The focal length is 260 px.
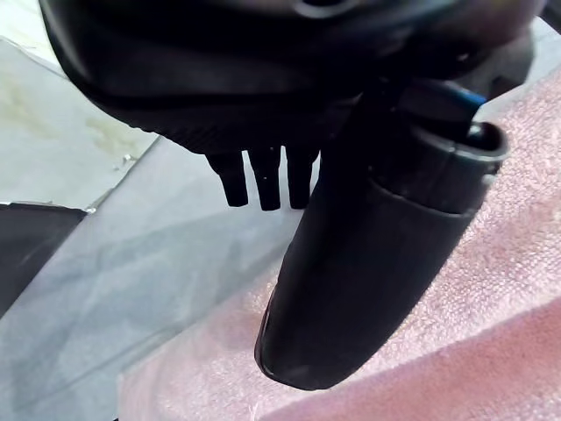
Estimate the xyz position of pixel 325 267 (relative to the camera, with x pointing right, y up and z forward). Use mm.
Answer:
(8, -11, 63)

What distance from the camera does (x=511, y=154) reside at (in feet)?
0.431

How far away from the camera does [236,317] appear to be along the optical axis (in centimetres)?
18.5

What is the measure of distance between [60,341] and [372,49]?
1.613 ft

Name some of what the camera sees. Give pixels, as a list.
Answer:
- cloth (491, 290)

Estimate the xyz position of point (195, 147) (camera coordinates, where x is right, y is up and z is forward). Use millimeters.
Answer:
(-27, 20, 73)

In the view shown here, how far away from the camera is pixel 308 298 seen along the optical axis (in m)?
0.070

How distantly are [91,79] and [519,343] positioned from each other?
16.9 centimetres

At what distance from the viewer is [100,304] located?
1.077 ft

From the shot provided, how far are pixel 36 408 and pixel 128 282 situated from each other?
0.920ft

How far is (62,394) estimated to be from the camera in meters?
0.351

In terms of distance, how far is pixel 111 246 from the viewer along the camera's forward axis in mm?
324

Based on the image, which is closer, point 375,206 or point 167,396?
point 375,206

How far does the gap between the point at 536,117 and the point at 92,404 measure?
500mm

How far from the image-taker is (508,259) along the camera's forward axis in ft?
0.387

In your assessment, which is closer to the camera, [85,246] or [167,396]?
[167,396]

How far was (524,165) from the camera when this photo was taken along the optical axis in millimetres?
128

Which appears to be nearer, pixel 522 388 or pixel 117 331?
pixel 522 388
